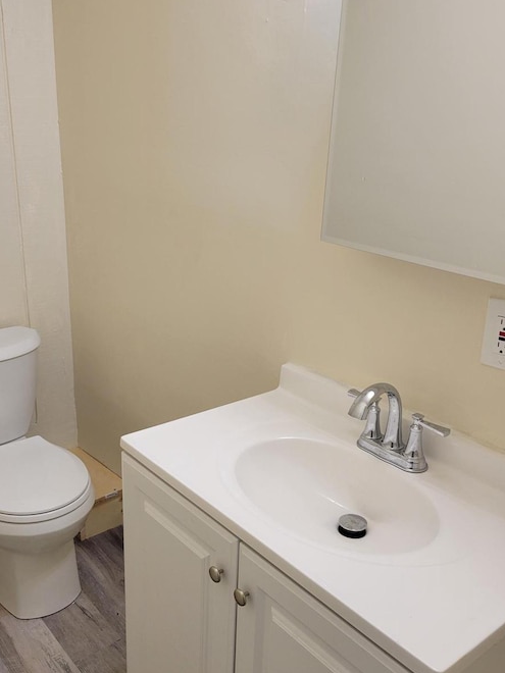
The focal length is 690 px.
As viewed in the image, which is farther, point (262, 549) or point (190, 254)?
point (190, 254)

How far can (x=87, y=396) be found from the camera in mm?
2581

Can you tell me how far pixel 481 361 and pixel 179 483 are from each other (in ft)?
1.95

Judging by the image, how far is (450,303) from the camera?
1.32 m

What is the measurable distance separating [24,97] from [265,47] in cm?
107

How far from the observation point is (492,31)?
1113 mm

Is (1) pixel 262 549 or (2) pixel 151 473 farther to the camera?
(2) pixel 151 473

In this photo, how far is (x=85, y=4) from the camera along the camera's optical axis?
6.97 feet

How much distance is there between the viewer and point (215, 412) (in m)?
1.53

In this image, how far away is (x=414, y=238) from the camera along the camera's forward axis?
1283 millimetres

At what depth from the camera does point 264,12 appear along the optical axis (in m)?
1.55

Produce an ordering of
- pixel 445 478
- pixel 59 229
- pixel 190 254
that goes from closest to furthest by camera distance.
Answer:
pixel 445 478 → pixel 190 254 → pixel 59 229

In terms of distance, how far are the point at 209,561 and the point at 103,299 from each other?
1.31 metres

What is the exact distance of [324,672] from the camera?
1019mm

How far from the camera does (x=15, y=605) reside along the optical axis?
2028 mm

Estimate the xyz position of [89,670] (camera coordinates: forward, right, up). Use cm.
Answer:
(185, -45, -92)

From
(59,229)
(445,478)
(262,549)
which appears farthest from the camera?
(59,229)

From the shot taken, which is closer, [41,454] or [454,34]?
[454,34]

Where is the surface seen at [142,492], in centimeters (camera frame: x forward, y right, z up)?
(137, -22, -31)

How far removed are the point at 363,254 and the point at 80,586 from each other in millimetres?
1431

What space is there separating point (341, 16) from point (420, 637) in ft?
3.55

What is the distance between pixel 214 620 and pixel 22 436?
4.22 feet

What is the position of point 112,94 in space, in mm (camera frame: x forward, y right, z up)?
(2078, -413, 713)
